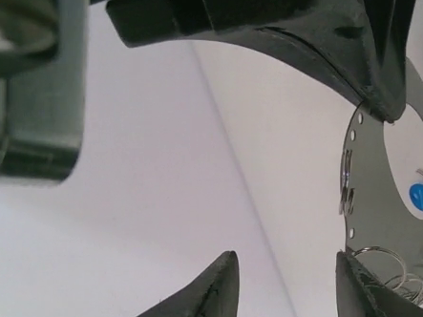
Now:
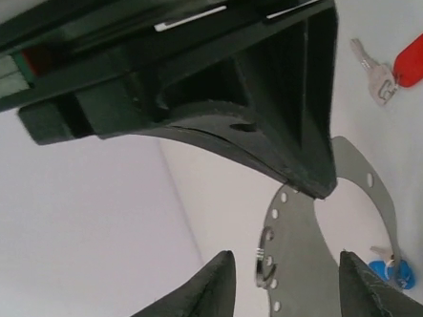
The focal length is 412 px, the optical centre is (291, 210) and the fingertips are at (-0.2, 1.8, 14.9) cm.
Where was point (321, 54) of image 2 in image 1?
out of view
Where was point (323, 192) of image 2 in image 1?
[394, 115]
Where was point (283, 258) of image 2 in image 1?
[358, 183]
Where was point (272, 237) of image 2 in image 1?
[352, 161]
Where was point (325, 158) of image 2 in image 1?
[399, 77]
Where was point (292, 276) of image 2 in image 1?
[364, 204]
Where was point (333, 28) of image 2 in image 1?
out of view
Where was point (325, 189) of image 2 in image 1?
[396, 112]
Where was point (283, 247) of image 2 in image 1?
[358, 173]
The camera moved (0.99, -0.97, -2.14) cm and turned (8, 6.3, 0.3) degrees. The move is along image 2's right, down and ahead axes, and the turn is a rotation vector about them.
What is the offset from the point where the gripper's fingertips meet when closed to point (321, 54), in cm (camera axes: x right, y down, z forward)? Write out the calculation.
In image 1: out of view, so can't triangulate
Estimated depth: about 15.3 cm
Right of the camera = (x - centre x) * depth / focal length = (321 - 291) * 15.3 / 412 = 1.1 cm
Down from the camera = (y - centre y) * depth / focal length = (54 - 210) * 15.3 / 412 = -5.8 cm
Offset = (right, down, depth) - fingertips = (1.1, -5.8, 15.3) - (-0.2, 1.8, 14.9) = (1.3, -7.6, 0.4) cm
Is that point where the fingertips would close? no
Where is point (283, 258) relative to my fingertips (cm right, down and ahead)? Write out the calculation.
In image 1: (358, 183)
Lens distortion: small
Corrected for the turn = (358, 183) rotated by (-8, -6.3, -0.3) degrees = (312, 240)
Parallax in x = 312 - 283 = 29 px
Pixels from centre = 312 - 291 = 21 px
Depth = (focal length * move right - pixels from centre * move ahead) / parallax = (412 * 0.99 - 21 * (-2.14)) / 29 = (407.88 - (-44.94)) / 29 = 452.82 / 29 = 15.6 cm
Right of the camera = (x - centre x) * depth / focal length = (283 - 291) * 15.6 / 412 = -0.3 cm
Down from the camera = (y - centre y) * depth / focal length = (258 - 210) * 15.6 / 412 = 1.8 cm
Offset = (right, down, depth) - fingertips = (-0.3, 1.8, 15.6) - (-0.2, 1.8, 14.9) = (-0.1, 0.0, 0.7) cm
Is that point where the fingertips would close? yes
